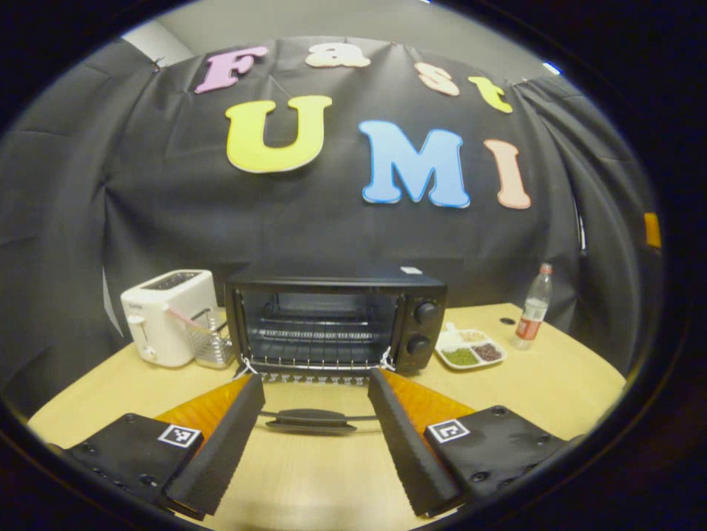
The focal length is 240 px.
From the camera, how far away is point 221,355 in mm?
373

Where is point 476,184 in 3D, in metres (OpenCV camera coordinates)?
(0.442, -0.311, 0.694)

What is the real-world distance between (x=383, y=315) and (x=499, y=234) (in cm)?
60.3

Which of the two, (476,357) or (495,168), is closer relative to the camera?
(476,357)

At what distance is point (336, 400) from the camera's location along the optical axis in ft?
1.088

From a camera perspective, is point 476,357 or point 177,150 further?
point 177,150

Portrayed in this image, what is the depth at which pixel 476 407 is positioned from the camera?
0.294m

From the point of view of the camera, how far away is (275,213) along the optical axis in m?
0.627

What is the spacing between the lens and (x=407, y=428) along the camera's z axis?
2.93 inches

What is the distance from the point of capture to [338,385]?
1.231 ft

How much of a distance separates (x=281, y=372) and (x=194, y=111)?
96.0cm

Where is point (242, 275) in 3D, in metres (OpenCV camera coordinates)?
(-0.187, 0.019, 0.367)

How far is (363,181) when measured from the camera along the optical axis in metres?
0.646

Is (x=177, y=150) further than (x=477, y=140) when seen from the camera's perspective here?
No

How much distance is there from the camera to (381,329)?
1.503 feet

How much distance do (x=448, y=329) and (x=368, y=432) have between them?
38.7 centimetres

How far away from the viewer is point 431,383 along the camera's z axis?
37.8 cm

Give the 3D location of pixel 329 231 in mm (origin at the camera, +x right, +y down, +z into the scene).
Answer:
(-67, -109, 664)

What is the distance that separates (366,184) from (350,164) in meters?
0.083

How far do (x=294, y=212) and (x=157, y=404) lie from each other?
62.6 centimetres

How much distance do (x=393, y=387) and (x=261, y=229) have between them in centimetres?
62.0
